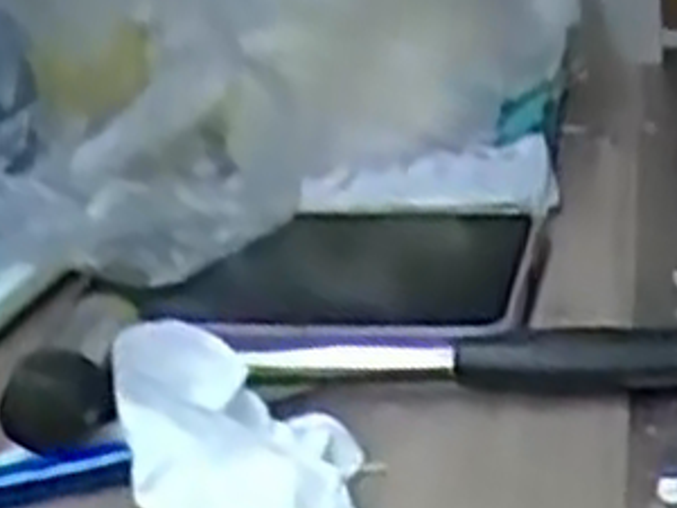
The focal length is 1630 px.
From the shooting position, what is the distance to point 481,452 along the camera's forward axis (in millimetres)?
480

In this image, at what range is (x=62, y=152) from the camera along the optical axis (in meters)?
0.59

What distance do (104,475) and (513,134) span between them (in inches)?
8.66

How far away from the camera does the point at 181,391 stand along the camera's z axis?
0.47 metres

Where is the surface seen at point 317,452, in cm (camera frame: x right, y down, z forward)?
(-0.6, 5.6, 46.6)

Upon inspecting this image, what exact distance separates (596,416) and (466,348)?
0.147ft

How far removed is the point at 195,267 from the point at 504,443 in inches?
5.21

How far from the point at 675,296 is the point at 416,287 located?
0.17m

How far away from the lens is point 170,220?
0.56 m

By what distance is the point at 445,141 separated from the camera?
609 mm

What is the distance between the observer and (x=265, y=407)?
1.571ft

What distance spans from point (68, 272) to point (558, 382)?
0.17 metres

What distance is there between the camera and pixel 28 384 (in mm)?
484

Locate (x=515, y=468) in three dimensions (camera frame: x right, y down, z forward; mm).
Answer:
(51, 62, 471)

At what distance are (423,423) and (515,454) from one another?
0.03m

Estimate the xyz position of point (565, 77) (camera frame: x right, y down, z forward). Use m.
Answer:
(0.088, -0.069, 0.631)

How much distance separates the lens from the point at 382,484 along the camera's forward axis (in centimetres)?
47.0

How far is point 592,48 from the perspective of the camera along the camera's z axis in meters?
0.64
